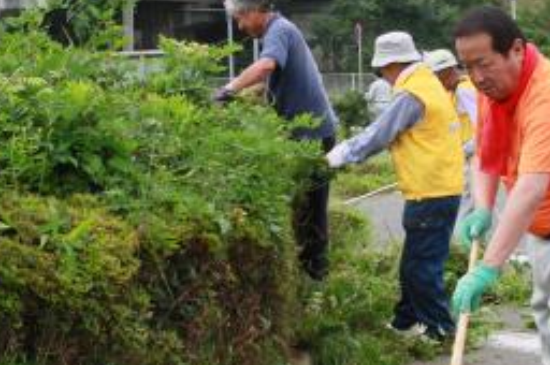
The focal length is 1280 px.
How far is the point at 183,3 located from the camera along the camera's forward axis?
53853 millimetres

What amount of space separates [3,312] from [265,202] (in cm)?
174

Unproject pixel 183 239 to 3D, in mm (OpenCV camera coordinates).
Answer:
(-307, 192, 4369)

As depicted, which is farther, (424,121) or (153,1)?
(153,1)

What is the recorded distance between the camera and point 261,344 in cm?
514

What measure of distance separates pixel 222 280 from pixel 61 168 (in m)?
0.70

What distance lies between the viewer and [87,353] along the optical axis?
12.7ft

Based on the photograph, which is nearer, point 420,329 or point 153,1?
point 420,329

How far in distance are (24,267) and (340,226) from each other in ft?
18.8

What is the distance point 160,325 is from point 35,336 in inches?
22.7

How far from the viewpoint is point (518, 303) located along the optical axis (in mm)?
9050

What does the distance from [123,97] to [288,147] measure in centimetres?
102

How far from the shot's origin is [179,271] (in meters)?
4.42

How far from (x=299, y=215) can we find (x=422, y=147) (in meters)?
0.79

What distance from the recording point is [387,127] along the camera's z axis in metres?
6.98

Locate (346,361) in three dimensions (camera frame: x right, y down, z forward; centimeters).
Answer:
(36, 90, 642)

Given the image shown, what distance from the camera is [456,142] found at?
23.7 ft

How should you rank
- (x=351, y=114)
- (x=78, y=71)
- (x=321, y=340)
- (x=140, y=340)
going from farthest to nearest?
(x=351, y=114) > (x=321, y=340) > (x=78, y=71) > (x=140, y=340)

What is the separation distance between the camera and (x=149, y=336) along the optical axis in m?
4.08

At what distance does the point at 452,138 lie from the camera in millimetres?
7224

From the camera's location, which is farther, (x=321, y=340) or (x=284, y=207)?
(x=321, y=340)

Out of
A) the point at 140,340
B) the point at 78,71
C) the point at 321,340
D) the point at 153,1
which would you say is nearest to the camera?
the point at 140,340

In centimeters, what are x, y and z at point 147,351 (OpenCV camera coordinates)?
(-40, 53, 409)
